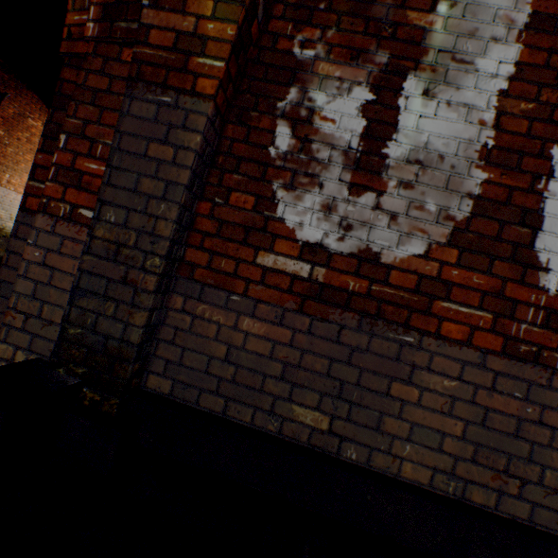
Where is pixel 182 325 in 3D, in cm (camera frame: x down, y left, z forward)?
(26, 54, 166)

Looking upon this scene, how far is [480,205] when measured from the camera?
1583 millimetres

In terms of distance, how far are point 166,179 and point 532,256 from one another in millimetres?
1873

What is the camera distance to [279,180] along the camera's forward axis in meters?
1.67

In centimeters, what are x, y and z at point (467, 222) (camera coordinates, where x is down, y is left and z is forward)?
(-29, -97, 158)

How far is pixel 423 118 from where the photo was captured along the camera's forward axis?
163 cm

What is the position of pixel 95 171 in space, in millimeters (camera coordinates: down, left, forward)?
(-593, 1014, 1653)

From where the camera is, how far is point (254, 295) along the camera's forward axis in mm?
1643

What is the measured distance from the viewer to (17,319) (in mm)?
1635

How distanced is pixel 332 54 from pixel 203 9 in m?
0.70

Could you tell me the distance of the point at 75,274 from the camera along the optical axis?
64.0 inches

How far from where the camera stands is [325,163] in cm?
166

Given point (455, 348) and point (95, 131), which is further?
point (95, 131)

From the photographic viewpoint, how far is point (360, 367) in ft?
5.18

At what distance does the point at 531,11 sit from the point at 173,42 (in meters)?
1.85

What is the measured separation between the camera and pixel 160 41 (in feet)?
5.03

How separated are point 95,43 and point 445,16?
194cm

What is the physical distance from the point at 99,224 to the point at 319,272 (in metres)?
1.17

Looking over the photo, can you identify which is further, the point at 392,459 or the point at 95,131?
the point at 95,131

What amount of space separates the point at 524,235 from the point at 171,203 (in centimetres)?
178
